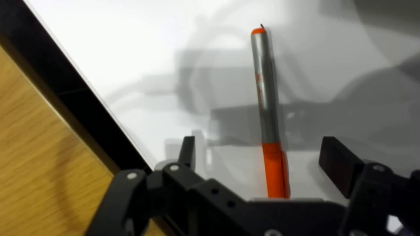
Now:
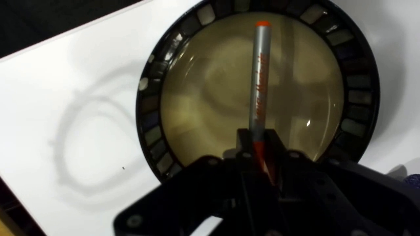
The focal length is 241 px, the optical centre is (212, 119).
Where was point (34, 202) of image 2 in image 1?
[130, 114]
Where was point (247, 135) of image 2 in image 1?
on the gripper
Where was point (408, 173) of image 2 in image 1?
out of view
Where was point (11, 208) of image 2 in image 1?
[100, 128]
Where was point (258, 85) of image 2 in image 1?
moved
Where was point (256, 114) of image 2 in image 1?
moved
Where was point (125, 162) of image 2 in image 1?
[270, 14]
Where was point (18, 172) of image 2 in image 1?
[103, 61]
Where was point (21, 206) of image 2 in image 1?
[114, 122]
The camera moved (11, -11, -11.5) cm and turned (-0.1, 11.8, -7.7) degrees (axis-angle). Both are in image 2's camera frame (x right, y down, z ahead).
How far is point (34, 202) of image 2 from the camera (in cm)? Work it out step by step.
Match in image 1: (130, 114)
Lens distortion: small
Without the rotation = (130, 114) rotated by (0.1, -11.8, 7.7) degrees = (71, 97)
Shift in y = 97 - 202 = -105 px
Pixels from centre = 97 - 119 = -22 px
Depth = (focal length * move down - pixels from centre * move ahead) / shift = (241 * (-11) - (-22) * (-11.5)) / (-105) = (-2651 - 253) / (-105) = -2904 / (-105) = 27.7 cm
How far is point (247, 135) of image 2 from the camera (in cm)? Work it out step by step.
Match in image 1: it moves with the camera, so can't triangulate
Depth ~ 15.6 cm
